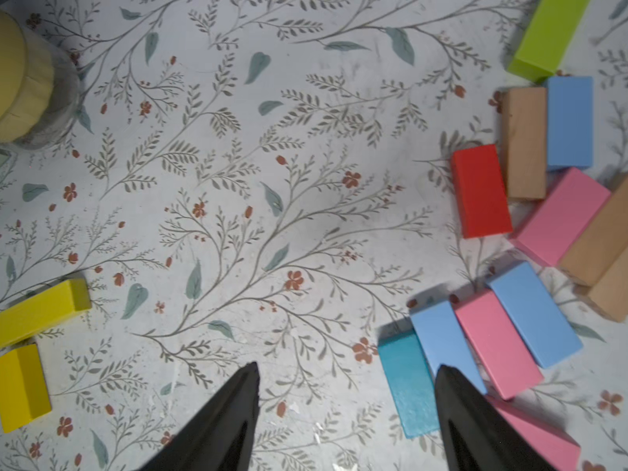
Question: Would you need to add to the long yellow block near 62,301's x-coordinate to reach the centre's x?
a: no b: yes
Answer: b: yes

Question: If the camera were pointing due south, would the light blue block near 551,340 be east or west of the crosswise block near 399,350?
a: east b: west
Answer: b: west

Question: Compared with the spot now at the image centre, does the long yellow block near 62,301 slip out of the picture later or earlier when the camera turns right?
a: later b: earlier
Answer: b: earlier

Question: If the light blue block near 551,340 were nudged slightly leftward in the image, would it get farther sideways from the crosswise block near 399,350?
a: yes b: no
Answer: b: no

